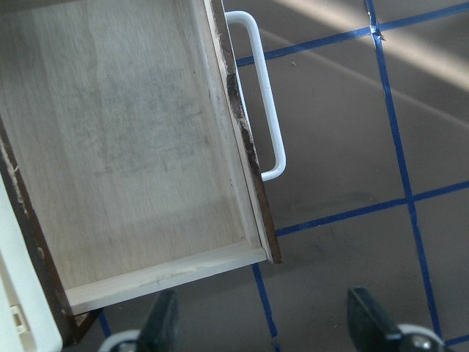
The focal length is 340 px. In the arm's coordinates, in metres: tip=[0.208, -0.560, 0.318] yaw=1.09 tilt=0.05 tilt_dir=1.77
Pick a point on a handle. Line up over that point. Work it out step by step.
Handle: at (242, 17)
Where the gripper would land: (243, 221)
Error right in the picture ≈ 0.003 m
Error up in the picture ≈ 0.192 m
Picture right, in the arm's axes = (cos(yaw), sin(yaw)) = (cos(1.09), sin(1.09)) = (0.462, 0.887)
Picture up, in the arm's axes = (-sin(yaw), cos(yaw)) = (-0.887, 0.462)
Move = error right · picture right + error up · picture up = 0.003 · (0.462, 0.887) + 0.192 · (-0.887, 0.462) = (-0.169, 0.091) m
Goal = tip + move = (0.208, -0.560) + (-0.169, 0.091) = (0.039, -0.469) m
Distance to move = √((-0.169)² + 0.091²) = 0.192 m
Lined up before moving (within 0.02 m)? 0.192 ≥ 0.02, so no
